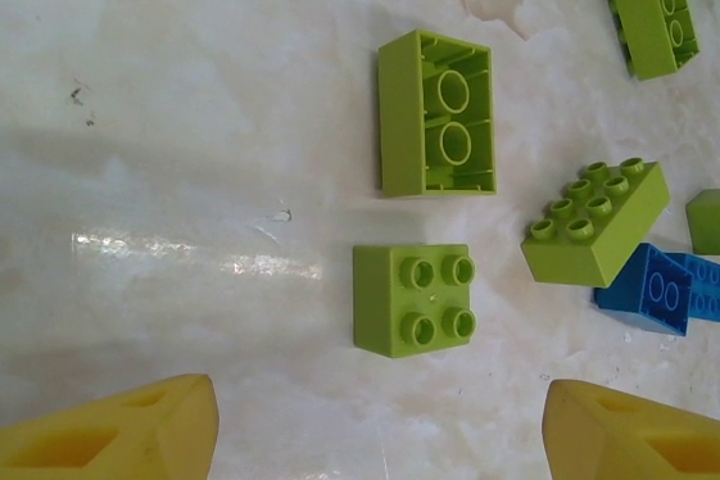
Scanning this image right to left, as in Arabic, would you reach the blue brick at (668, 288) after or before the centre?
before
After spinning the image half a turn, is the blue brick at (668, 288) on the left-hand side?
yes
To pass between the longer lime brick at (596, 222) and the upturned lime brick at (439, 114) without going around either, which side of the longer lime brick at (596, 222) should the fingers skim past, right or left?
left
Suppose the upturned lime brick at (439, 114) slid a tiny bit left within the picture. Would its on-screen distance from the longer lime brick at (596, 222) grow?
yes
